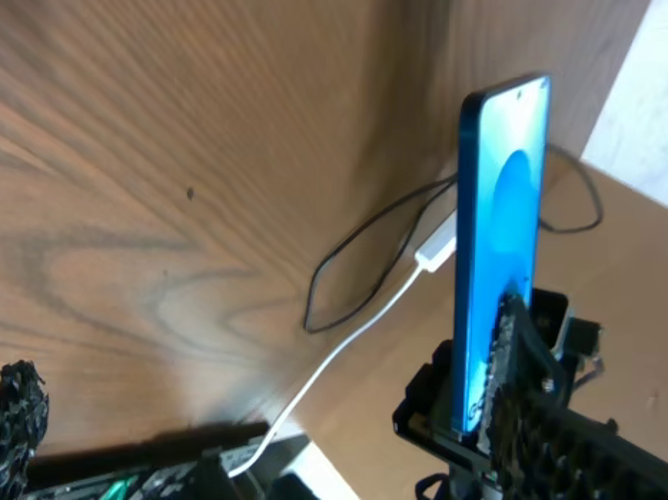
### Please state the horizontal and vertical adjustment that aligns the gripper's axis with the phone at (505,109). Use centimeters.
9.0 to the right, 4.1 up

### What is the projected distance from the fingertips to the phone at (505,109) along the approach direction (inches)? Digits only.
4.3

